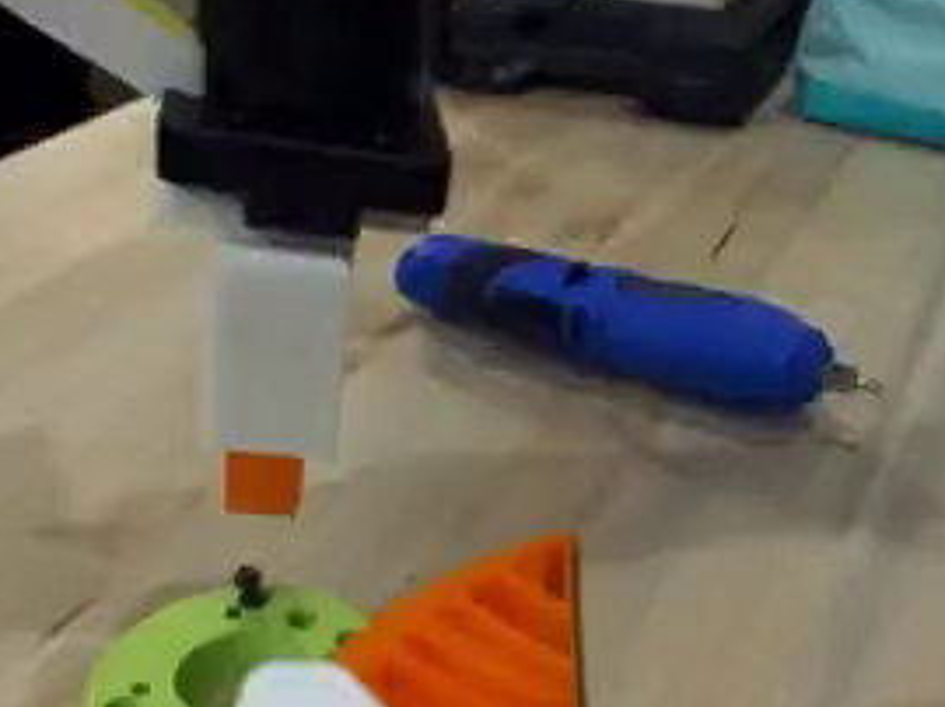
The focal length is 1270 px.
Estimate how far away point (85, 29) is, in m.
0.288
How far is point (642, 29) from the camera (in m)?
0.826
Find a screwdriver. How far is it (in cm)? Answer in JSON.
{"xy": [621, 316], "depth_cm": 54.2}
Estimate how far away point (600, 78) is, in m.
0.857
